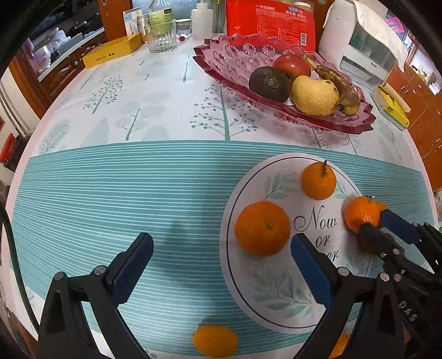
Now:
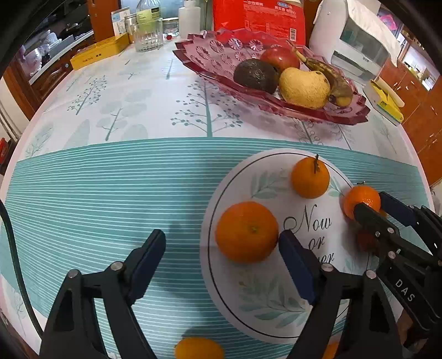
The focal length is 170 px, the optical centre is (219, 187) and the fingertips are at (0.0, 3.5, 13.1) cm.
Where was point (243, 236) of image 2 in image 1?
[258, 232]
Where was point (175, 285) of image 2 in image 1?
[193, 277]
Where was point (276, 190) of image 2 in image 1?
[288, 192]
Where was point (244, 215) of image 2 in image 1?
[260, 214]
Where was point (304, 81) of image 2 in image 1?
[315, 90]
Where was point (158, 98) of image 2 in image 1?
[176, 100]
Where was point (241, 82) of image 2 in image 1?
[256, 90]
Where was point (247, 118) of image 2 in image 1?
[262, 123]
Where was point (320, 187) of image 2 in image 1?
[327, 190]
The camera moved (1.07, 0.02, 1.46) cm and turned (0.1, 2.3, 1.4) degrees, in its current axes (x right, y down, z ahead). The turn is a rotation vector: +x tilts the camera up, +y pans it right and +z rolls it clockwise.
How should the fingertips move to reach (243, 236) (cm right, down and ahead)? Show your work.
In image 1: (258, 232)
Lens distortion: too large to triangulate
Depth by eye ≈ 10.5 cm
Right of the camera ≈ 1.5 cm
Down from the camera ≈ 3.2 cm
Offset = (right, down, depth) − fingertips = (1.5, 3.2, 10.5) − (0.0, 3.5, 13.1) = (1.5, -0.3, -2.6) cm
Between the fingers? yes
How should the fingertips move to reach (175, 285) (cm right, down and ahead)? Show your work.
In image 1: (193, 277)
Lens distortion: too large to triangulate
Depth by eye ≈ 11.7 cm
Right of the camera ≈ -3.6 cm
Down from the camera ≈ 8.0 cm
Offset = (right, down, depth) − fingertips = (-3.6, 8.0, 11.7) − (0.0, 3.5, 13.1) = (-3.6, 4.5, -1.4) cm
Between the fingers? no
